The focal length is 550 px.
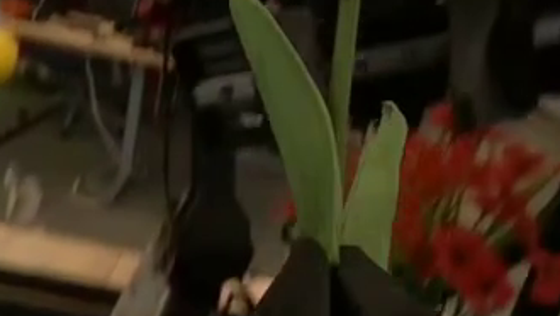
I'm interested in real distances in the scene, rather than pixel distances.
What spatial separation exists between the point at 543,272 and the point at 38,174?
292.5cm

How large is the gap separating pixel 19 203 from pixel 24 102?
386.3 cm

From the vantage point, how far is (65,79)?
12.106ft

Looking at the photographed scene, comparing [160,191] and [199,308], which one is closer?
[199,308]

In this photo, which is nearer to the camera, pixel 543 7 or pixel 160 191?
pixel 543 7

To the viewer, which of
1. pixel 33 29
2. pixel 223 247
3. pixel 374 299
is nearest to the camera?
pixel 374 299

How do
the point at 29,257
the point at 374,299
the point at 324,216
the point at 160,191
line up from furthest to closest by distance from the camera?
the point at 160,191, the point at 29,257, the point at 324,216, the point at 374,299

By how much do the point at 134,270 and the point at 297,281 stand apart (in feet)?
2.07

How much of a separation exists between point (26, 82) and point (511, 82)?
177.90 inches

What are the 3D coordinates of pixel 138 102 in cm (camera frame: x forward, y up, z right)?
(293.2, 28.8, -74.9)

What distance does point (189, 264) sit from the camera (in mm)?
551

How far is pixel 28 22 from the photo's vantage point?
8.652 ft

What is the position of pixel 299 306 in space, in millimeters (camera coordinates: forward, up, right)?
(76, -21, 3)

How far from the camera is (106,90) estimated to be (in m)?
3.40

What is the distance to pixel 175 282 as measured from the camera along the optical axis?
1.912 ft

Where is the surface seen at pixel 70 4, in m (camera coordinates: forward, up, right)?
(3.035, 0.834, -1.142)

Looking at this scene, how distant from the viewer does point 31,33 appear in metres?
2.49

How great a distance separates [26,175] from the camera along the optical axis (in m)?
2.83

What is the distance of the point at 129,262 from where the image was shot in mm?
728

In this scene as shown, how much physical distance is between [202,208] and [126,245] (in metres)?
1.95

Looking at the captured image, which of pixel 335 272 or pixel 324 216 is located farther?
pixel 324 216

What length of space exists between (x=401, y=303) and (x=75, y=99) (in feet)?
12.89

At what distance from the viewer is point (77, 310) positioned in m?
0.59
